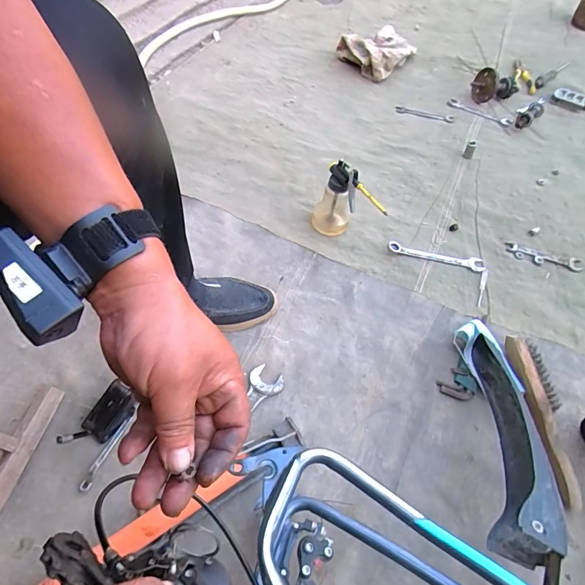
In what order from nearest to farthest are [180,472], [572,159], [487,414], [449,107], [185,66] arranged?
[180,472], [487,414], [572,159], [449,107], [185,66]

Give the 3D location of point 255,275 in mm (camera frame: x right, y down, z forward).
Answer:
(-72, -34, 764)

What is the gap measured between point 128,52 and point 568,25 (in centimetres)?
141.8

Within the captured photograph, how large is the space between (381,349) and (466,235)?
0.337 meters

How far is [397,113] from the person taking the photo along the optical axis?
3.362 feet

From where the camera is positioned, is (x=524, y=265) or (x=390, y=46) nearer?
(x=524, y=265)

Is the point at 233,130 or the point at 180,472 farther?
the point at 233,130

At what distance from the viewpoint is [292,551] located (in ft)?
1.565

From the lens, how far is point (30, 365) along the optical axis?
658mm

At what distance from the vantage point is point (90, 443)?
58.7 centimetres

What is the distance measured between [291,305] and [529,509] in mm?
454

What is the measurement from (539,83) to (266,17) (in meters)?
0.881

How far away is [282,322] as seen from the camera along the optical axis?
2.350 feet

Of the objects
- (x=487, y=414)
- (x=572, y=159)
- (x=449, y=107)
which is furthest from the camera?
(x=449, y=107)

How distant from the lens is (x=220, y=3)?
1.325 meters

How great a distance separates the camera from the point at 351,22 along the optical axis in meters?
1.343

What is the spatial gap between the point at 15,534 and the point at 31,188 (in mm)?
523

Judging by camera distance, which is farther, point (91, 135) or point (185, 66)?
point (185, 66)

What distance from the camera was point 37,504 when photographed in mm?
546

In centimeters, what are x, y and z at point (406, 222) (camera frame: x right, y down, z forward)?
(24.6, -15.1, 84.5)

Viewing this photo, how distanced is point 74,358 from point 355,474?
0.507 m

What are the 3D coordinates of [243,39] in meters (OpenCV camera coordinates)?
(-0.158, -0.816, 1.263)

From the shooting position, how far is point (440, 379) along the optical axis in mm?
660
